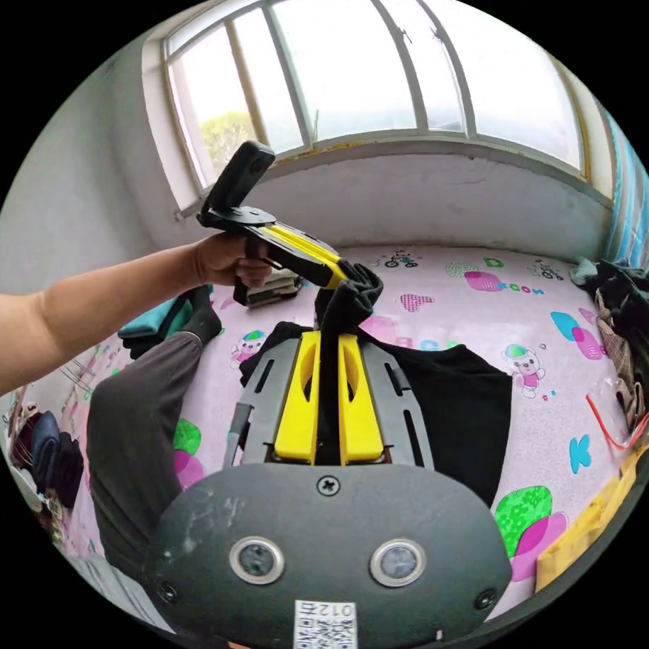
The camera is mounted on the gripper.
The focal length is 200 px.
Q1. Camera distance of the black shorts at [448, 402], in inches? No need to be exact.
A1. 13 inches

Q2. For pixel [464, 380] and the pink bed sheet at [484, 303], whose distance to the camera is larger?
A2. The pink bed sheet at [484, 303]

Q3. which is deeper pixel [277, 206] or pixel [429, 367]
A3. Pixel [277, 206]

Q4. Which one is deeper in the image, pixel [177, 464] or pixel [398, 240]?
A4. Pixel [398, 240]

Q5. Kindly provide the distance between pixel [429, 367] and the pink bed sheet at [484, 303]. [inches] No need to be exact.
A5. 14 inches

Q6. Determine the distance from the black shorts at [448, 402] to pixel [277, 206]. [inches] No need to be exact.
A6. 44 inches

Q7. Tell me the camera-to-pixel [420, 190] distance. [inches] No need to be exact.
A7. 29 inches

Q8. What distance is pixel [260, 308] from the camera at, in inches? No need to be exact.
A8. 31 inches

